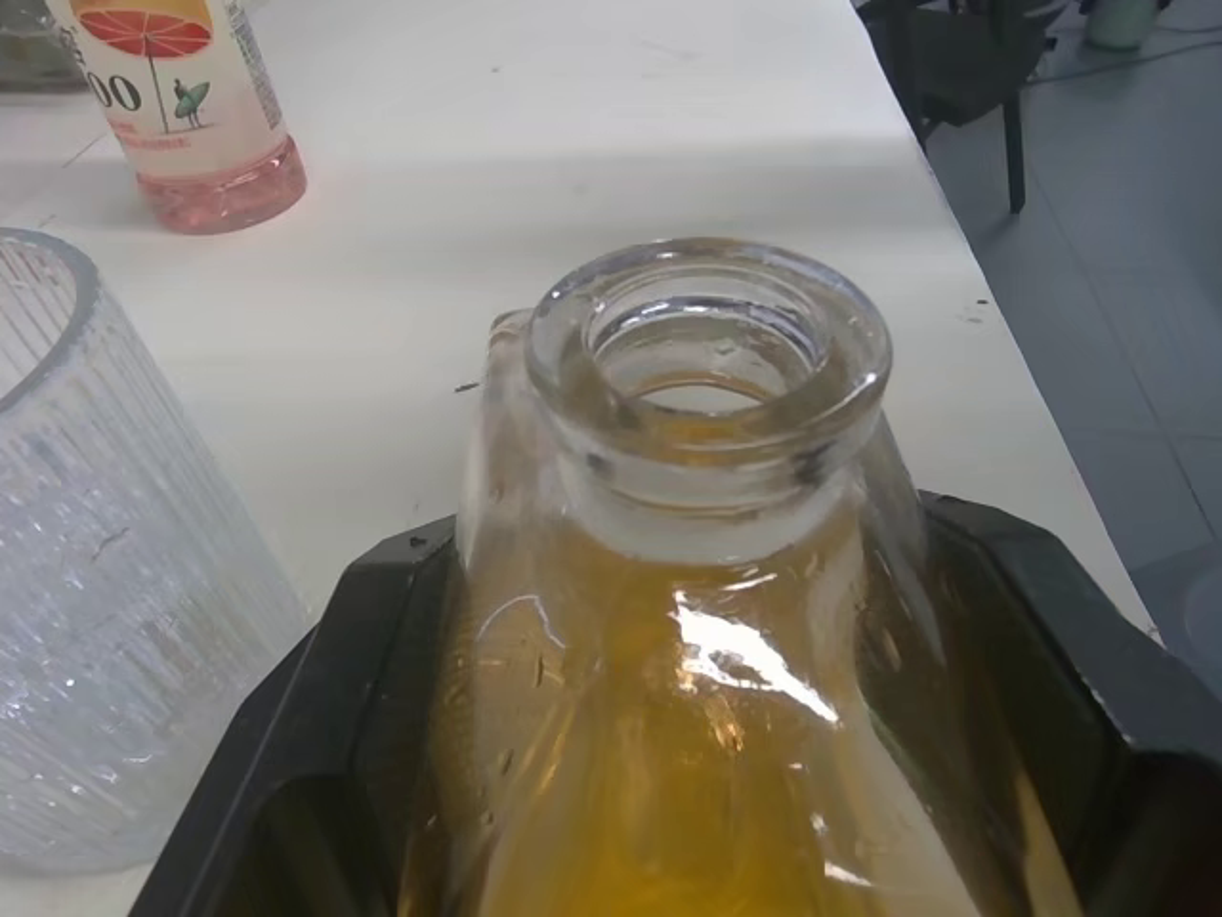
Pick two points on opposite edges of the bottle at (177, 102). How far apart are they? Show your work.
Actual size: about 5.7 cm
Endpoints: (113, 127), (264, 69)
Size in pixels = sqrt((264 - 113)^2 + (127 - 69)^2) = 162 px
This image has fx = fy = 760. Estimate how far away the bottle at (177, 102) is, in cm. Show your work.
Depth = focal length * actual size / size in pixels = 760 * 5.7 / 162 = 26.7 cm
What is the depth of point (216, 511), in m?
0.124
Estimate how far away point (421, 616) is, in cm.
7.3
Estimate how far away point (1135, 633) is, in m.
0.064
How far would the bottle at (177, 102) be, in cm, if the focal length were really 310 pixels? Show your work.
Depth = focal length * actual size / size in pixels = 310 * 5.7 / 162 = 10.9 cm
